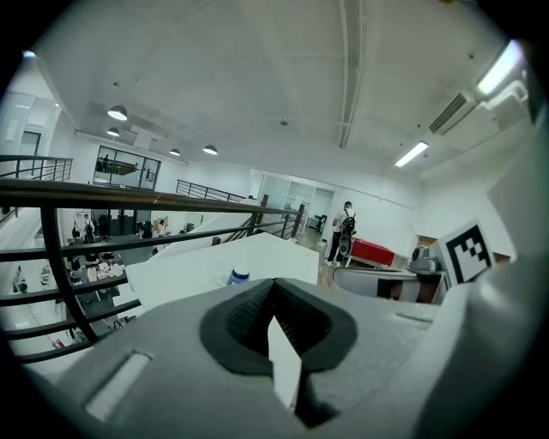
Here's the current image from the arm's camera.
In terms of distance to the camera, between the point at (315, 173) and the point at (368, 132) the larger belongs to the point at (315, 173).
Between the person at (346, 229) and the cup at (240, 276), the one lying at greater depth is the person.
The distance between the camera and the point at (388, 235) comes out to 3.41 meters.
distance from the cup at (240, 276) to the person at (346, 229) is roughly 3.25 meters
The range from the camera to the point at (240, 177) is 4.90 meters.
For the point at (360, 213) versus the point at (189, 288), the deeper object is the point at (360, 213).
